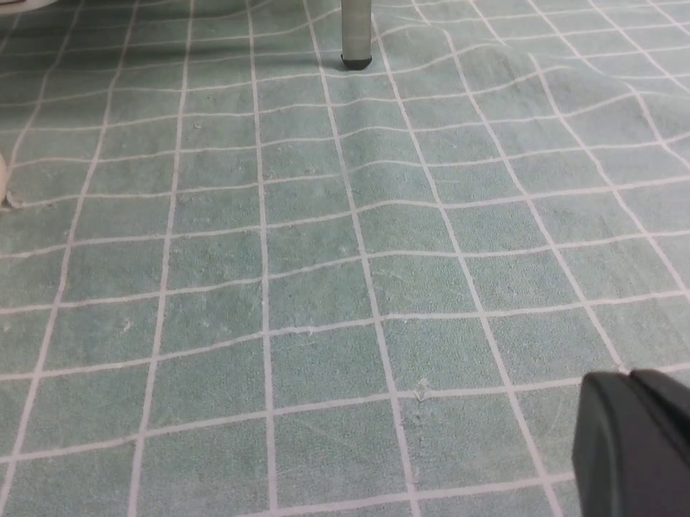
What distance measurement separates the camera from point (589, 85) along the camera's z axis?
17.31 inches

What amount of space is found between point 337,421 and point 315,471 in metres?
0.022

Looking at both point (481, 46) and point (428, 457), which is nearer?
point (428, 457)

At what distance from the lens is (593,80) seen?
44.4 centimetres

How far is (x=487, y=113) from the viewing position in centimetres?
42.1

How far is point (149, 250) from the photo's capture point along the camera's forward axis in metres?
0.337

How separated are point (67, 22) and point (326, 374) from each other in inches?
16.77

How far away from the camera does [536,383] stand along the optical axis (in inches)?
10.53

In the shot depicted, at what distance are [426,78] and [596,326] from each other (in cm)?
23.6

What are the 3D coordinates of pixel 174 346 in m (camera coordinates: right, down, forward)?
(-0.075, 0.039, 0.288)

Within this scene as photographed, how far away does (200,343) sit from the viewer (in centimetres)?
28.9

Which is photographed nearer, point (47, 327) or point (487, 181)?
point (47, 327)

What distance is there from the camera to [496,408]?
25.9cm

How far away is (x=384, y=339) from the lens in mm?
286

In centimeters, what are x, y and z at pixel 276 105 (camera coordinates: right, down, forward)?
(-4.6, -10.2, 43.7)

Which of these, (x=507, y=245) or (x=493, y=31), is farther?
(x=493, y=31)

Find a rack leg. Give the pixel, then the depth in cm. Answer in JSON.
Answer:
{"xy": [355, 33], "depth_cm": 45.9}

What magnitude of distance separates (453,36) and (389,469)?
0.363m
